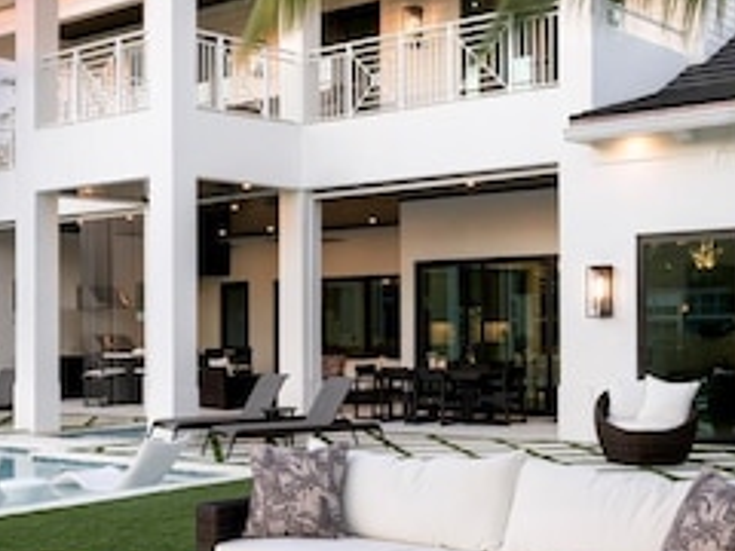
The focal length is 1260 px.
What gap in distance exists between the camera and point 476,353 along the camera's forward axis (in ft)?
60.6

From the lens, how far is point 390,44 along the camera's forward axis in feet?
57.7

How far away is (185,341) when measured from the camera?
49.5ft

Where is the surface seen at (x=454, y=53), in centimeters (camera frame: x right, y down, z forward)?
(107, -274, 1605)

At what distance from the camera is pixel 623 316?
46.7ft

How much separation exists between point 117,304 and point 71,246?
1.37 metres

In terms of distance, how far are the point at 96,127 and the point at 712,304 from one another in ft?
25.2

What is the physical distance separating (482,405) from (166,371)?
4.45 meters

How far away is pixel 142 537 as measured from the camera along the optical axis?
807 cm

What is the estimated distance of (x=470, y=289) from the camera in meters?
18.5

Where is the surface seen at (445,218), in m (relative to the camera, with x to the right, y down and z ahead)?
(1.12, -0.81, 18.65)

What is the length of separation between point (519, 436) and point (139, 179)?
555cm

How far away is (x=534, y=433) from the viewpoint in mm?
15665

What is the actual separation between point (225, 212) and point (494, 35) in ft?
40.4

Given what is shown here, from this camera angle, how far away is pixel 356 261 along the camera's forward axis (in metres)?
21.0

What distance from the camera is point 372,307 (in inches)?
821

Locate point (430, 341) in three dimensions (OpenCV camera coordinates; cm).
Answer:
(91, 99, 1873)

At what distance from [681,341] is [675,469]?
96.7 inches
